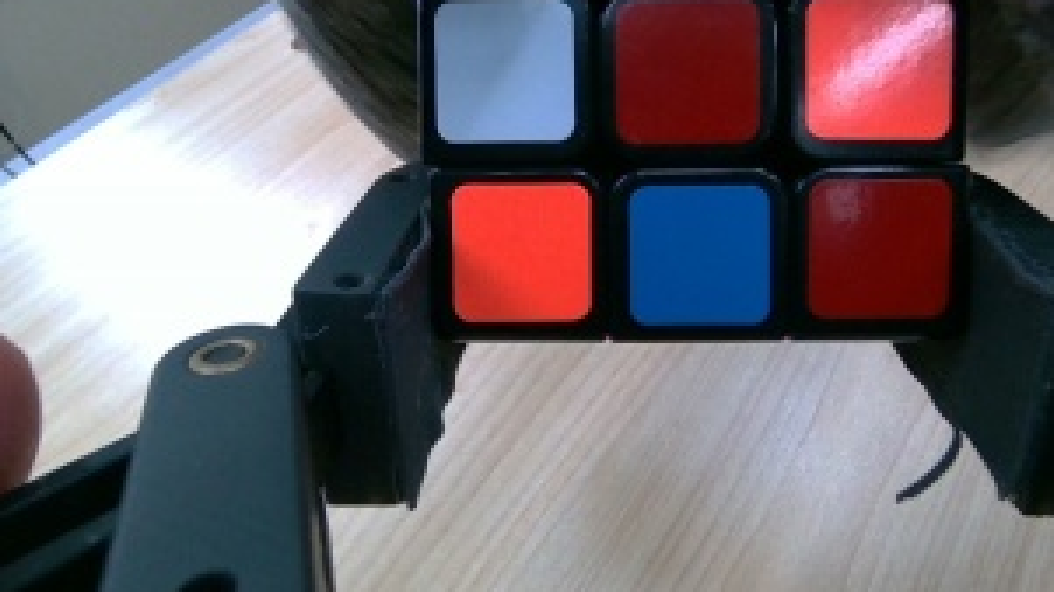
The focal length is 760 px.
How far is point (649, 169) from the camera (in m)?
0.085
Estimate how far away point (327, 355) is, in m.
0.072
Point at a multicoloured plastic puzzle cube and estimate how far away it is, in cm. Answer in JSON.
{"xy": [691, 43], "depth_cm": 8.2}
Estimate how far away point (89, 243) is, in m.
0.342
